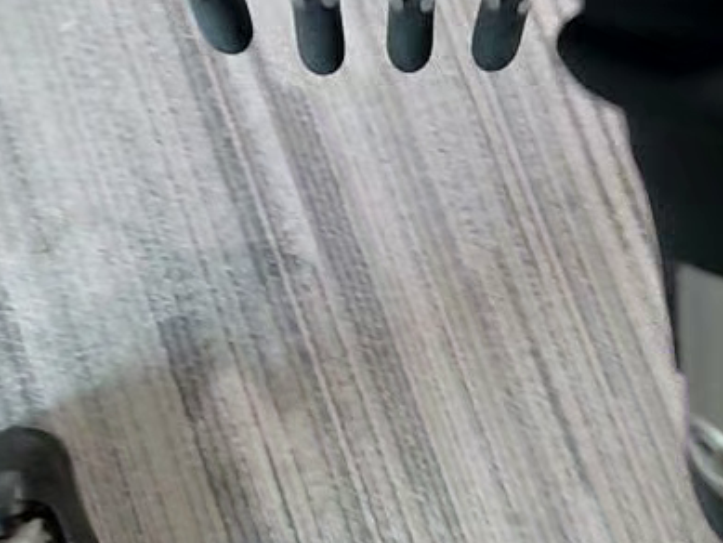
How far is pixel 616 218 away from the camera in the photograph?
534 mm

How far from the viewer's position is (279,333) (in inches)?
17.47

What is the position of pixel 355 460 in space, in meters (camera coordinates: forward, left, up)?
(0.444, 0.004, -0.144)

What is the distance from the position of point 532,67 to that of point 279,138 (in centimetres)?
24.8

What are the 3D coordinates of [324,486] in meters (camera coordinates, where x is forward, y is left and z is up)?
(0.436, 0.027, -0.160)

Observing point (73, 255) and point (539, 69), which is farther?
point (539, 69)

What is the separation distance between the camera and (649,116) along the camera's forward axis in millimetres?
66

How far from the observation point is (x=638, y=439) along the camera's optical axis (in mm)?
508

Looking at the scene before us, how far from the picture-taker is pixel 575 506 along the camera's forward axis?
1.583 feet

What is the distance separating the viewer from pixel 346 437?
445mm

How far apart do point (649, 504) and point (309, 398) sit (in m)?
0.318

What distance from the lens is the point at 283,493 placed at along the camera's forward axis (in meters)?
0.429

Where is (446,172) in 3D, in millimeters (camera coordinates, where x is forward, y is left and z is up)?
(492, -74, 85)

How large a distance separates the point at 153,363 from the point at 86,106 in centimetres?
19.4

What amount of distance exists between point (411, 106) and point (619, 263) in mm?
240

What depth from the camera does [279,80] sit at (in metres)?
0.470

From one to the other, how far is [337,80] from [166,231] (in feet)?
0.603

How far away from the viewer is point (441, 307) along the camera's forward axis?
474 millimetres

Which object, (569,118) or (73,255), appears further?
(569,118)

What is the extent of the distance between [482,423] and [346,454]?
114 millimetres
